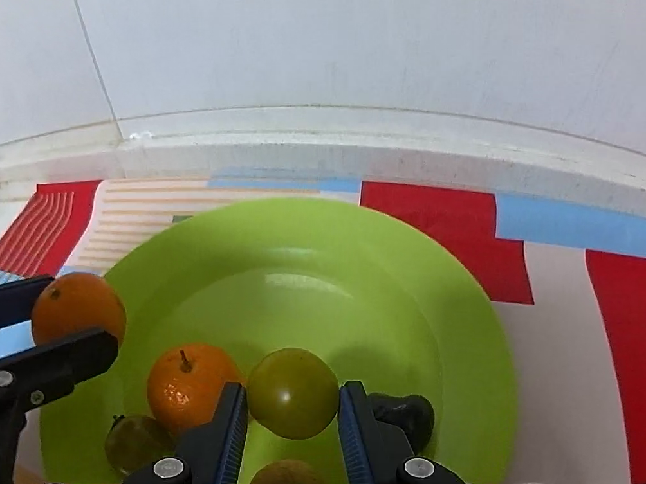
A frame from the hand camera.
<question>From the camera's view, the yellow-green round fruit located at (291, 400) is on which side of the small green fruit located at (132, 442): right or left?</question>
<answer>Right</answer>
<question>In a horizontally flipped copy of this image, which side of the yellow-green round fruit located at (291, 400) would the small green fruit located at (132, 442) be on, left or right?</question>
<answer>Right</answer>
